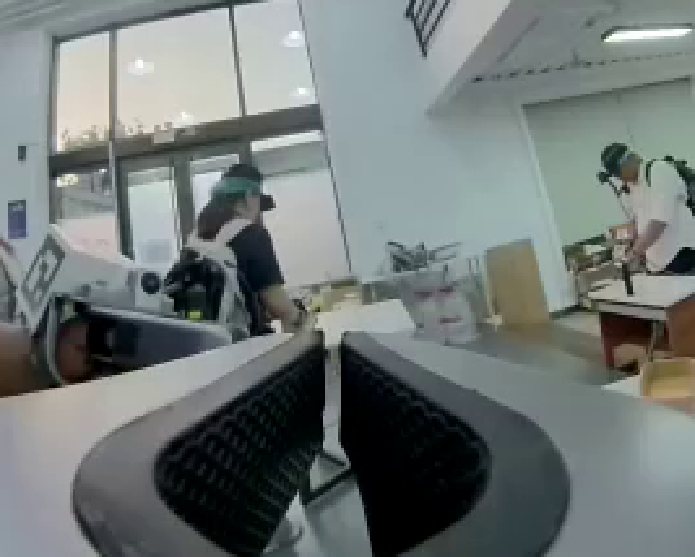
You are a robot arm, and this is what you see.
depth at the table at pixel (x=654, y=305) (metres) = 1.72
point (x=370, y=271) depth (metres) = 4.19
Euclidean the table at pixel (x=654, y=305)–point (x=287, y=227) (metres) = 3.45
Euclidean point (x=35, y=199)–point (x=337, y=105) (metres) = 3.69
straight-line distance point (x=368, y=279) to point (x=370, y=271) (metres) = 0.38
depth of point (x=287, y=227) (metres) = 4.31
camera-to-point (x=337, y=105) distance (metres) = 4.01
